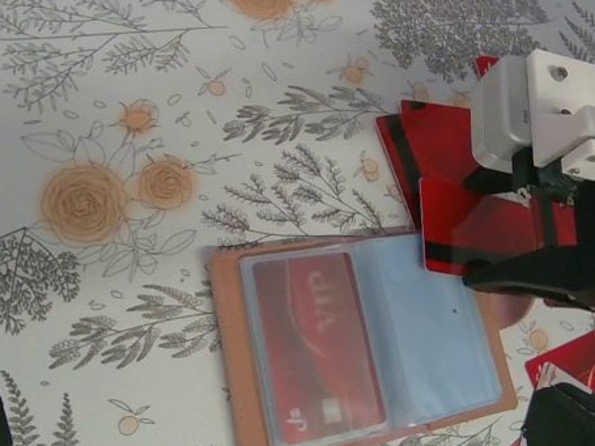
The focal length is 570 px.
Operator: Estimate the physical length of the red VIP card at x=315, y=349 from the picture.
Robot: Lengthwise, the red VIP card at x=315, y=349 comes in at around 8.6cm.
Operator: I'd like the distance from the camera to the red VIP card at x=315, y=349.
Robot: The red VIP card at x=315, y=349 has a depth from the camera of 27.5cm.
